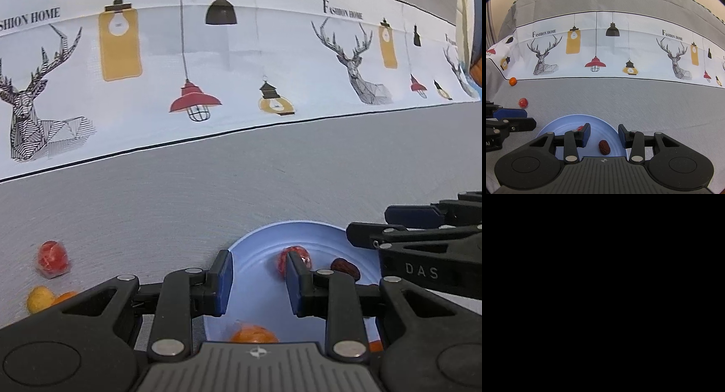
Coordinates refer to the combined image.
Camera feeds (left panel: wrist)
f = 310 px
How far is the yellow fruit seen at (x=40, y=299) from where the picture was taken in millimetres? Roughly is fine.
203 millimeters.
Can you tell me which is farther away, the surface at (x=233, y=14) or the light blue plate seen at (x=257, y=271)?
The surface at (x=233, y=14).
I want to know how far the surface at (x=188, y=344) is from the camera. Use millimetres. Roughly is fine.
64 millimeters.
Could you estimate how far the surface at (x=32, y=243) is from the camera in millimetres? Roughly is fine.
255 millimeters.
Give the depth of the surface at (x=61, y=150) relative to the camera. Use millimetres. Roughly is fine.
343 millimeters.
